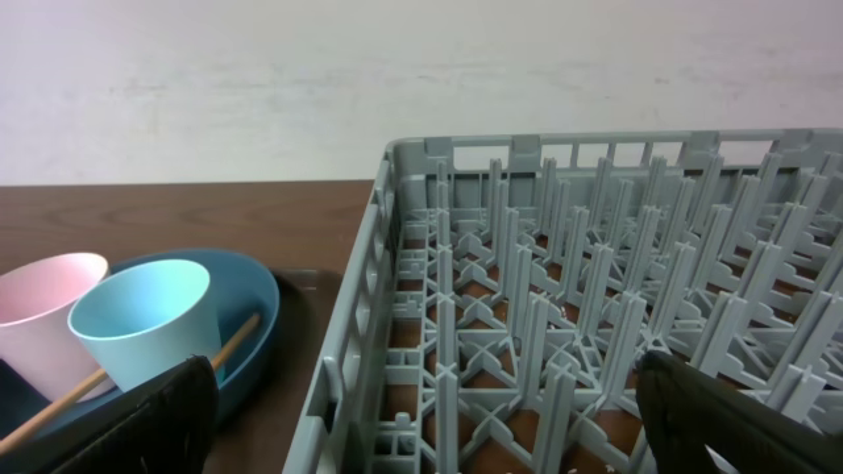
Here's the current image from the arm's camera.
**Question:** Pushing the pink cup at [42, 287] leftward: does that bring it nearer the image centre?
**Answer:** no

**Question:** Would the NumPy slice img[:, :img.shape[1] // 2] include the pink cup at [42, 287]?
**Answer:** yes

